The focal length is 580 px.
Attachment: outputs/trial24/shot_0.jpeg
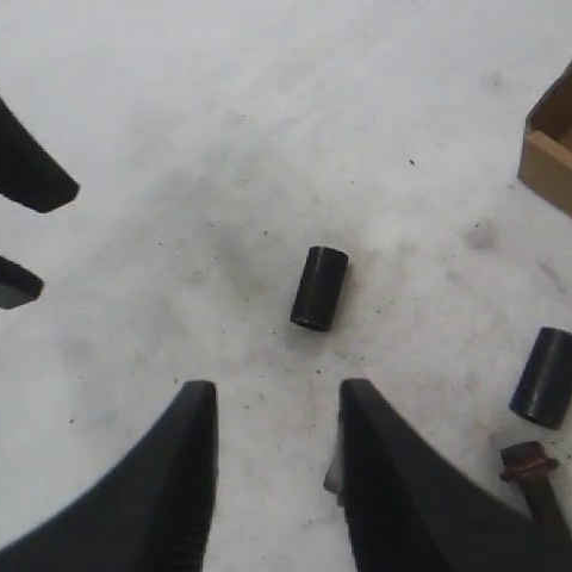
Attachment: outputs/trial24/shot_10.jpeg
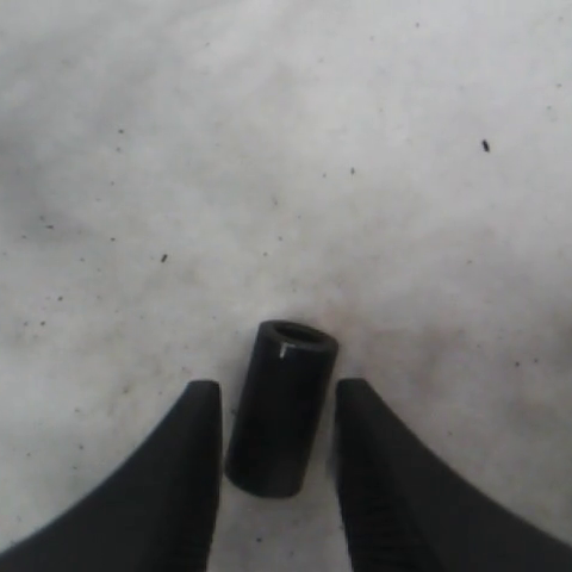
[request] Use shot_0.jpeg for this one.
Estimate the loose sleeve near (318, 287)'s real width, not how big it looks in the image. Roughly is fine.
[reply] 2 cm.
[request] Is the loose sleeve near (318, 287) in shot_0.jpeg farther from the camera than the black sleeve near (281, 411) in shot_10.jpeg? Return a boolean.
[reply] True
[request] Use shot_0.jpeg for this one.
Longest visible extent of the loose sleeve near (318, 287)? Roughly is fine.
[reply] 4 cm.
